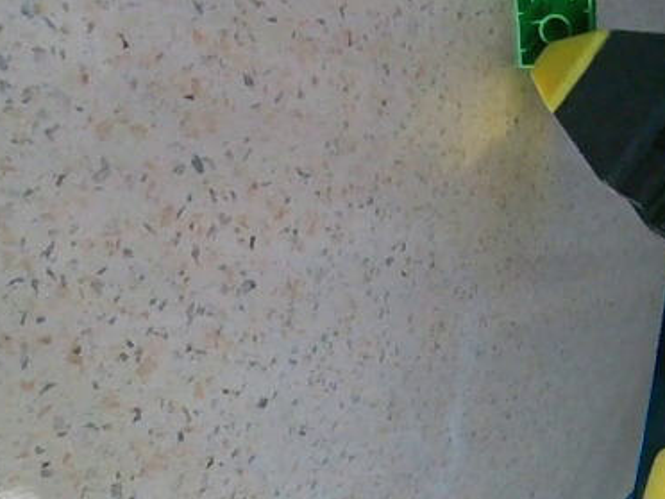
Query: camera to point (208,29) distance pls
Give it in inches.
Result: 6.3 in
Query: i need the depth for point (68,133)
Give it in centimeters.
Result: 13.6 cm
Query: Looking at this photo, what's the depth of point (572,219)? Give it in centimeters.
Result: 39.6 cm
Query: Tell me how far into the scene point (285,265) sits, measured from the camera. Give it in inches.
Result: 7.8 in
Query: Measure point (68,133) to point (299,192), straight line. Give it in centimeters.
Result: 7.6 cm
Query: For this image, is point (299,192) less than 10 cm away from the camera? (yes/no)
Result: no
